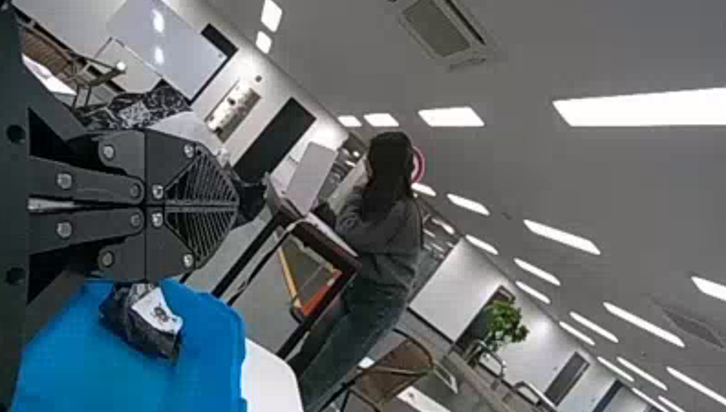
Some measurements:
The distance between the lens and the spot at (x=302, y=328) is 1.37 meters.
From the lens, the spot at (x=648, y=90) is about 2.29 meters away.
Relative to the camera, the spot at (x=525, y=88) sits at a depth of 3.15 meters.
The camera is separated from the spot at (x=721, y=147) by 2.34 meters.
The camera sees the spot at (x=576, y=167) at a depth of 3.66 meters.
Depth-wise, of the spot at (x=527, y=288) and the spot at (x=699, y=10), the nearer is the spot at (x=699, y=10).
From the spot at (x=648, y=90) to the spot at (x=576, y=167) it is 1.44 meters.
